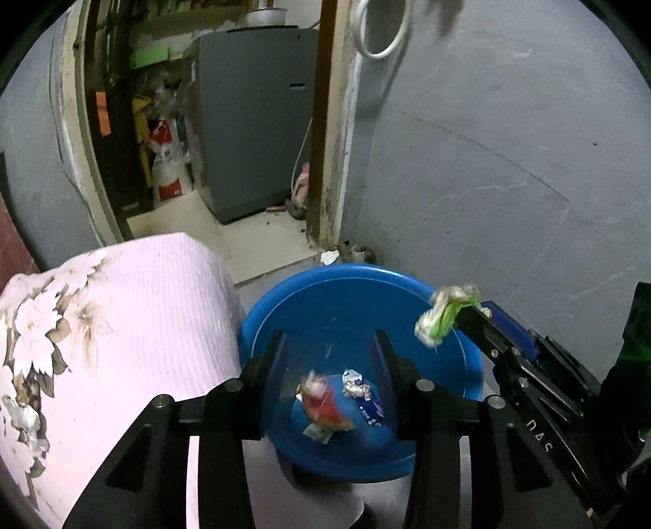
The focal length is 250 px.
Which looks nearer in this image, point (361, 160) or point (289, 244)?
point (361, 160)

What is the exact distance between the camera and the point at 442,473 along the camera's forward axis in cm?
4.0

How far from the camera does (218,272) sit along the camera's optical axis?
23.1 centimetres

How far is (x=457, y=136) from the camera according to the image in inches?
18.64

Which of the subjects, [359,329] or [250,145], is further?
[250,145]

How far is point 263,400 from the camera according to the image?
0.249 feet

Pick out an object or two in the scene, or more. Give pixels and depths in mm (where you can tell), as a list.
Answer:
- grey wall (509, 163): 392 mm
- grey fridge (252, 122): 812 mm
- blue basin (334, 285): 328 mm
- crumpled red wrapper (324, 407): 412 mm
- crumpled silver scrap (20, 415)
- pink floral cloth (102, 326)

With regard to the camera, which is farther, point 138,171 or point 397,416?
point 138,171

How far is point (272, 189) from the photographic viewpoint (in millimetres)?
1077

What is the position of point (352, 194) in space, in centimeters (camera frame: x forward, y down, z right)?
(84.0, -28.0, 9.1)

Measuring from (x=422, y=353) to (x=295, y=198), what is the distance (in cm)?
94.1

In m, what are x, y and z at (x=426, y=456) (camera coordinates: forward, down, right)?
(0.046, 0.045, 0.025)

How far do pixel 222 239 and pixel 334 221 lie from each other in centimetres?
49.0

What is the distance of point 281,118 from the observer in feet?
2.83

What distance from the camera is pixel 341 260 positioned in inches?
36.64

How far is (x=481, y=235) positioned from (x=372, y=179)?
0.42 metres

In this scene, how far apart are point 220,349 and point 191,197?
1395 millimetres

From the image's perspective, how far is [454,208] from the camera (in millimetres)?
572
